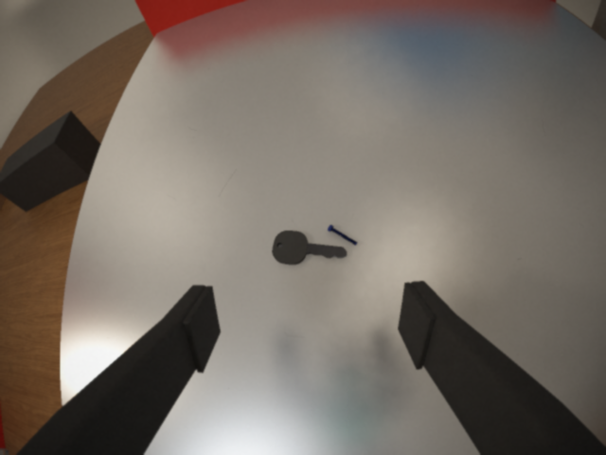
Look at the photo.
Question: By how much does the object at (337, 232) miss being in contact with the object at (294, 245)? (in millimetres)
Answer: 5

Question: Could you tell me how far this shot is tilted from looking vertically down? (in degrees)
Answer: 28

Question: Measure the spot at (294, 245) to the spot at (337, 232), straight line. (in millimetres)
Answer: 31

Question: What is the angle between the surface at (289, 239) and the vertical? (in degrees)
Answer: 90

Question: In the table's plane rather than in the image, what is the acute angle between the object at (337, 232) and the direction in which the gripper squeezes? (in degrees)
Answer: 38

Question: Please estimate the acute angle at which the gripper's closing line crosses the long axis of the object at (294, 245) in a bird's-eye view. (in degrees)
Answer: 11

